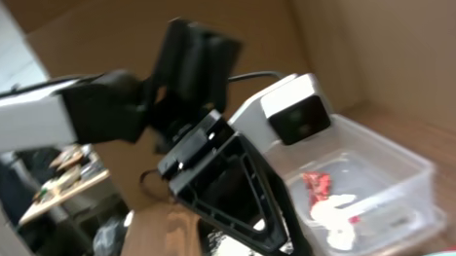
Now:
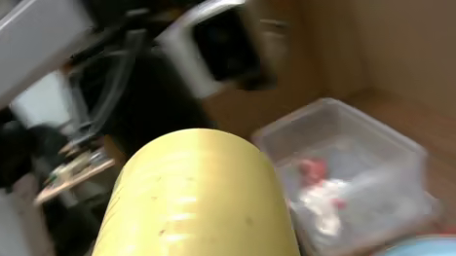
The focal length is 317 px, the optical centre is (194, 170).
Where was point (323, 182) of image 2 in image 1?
[334, 197]
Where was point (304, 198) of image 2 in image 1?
[317, 214]
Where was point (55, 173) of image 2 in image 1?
[45, 188]
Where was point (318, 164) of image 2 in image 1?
[325, 180]
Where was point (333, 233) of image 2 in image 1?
[349, 248]
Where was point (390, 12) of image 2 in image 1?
[386, 32]
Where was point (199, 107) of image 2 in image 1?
moved
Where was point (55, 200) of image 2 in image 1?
[44, 215]
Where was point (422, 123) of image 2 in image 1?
[420, 137]
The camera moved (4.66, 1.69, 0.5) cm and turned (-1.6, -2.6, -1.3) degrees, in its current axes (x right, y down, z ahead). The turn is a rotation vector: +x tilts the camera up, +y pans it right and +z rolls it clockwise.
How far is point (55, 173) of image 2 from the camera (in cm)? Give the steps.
Match in image 1: (45, 188)
Lens distortion: small
With the camera's turn undone = (45, 188) rotated by (1.6, 2.6, 1.3) degrees = (62, 176)
Shift in x = 62 − 55 = 7 px, too small to triangulate
Depth ≈ 226.3 cm
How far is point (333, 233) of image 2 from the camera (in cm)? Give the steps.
Match in image 1: (349, 248)
Lens distortion: small
With the camera's turn undone = (349, 248) rotated by (1.6, 2.6, 1.3) degrees = (364, 244)
Shift in x = 364 − 333 = 31 px
Pixels from centre = 364 − 194 = 170 px
Depth = (focal length × move right − pixels from centre × move ahead) / shift = (317 × 4.66 − 170 × 0.5) / 31 = (1477.22 − 85) / 31 = 1392.22 / 31 = 44.9 cm
